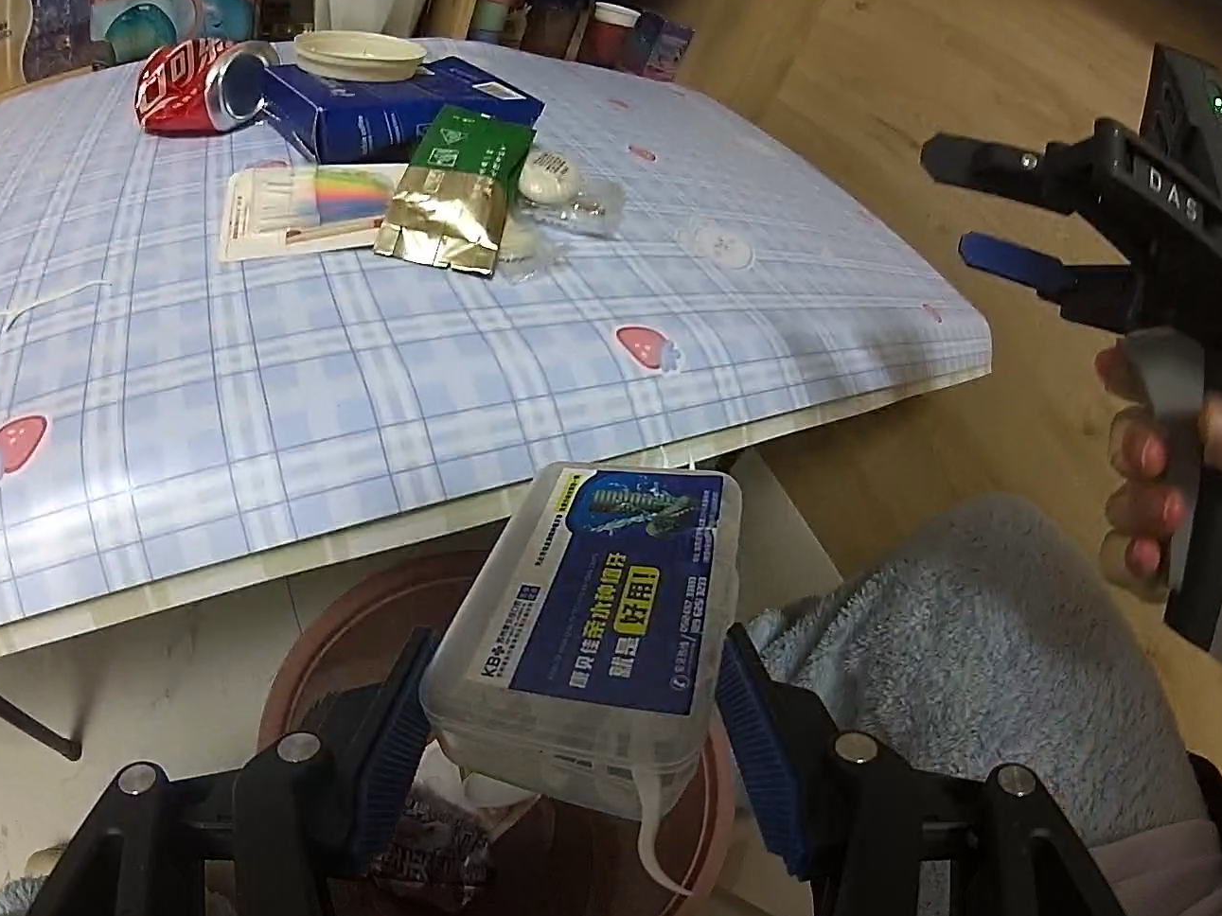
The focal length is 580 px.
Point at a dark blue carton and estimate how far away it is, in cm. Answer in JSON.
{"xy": [333, 122], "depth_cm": 23.3}
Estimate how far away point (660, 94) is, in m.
0.62
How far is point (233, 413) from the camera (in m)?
0.17
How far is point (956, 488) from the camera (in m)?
0.69
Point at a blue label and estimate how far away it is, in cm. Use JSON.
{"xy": [617, 625], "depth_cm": 10.5}
